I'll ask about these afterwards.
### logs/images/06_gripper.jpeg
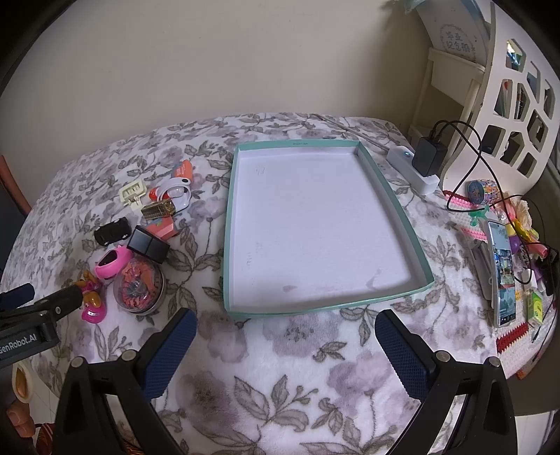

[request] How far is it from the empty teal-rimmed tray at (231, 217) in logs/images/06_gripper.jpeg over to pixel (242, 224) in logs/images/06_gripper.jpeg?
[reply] ~1.7 cm
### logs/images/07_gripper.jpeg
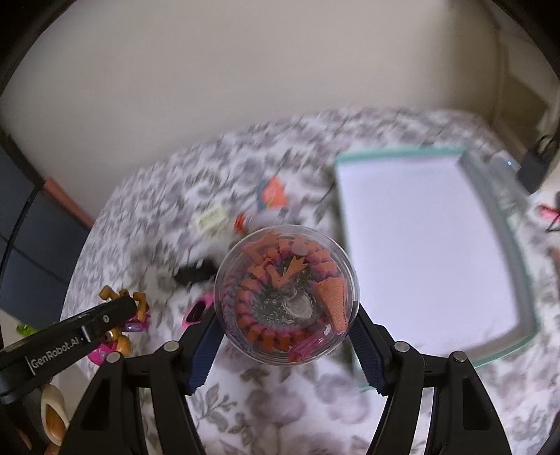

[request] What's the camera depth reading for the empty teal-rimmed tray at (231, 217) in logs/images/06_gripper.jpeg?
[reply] ~26.9 cm
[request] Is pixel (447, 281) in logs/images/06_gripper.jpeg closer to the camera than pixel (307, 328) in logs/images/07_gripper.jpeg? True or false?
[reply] false
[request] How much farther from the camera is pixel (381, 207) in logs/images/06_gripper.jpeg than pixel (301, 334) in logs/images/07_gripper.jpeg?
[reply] 20.3 cm
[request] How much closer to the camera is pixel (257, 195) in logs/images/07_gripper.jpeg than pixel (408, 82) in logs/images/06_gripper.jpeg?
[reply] 5.2 cm
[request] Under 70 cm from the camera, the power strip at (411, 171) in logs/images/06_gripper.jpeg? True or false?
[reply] true
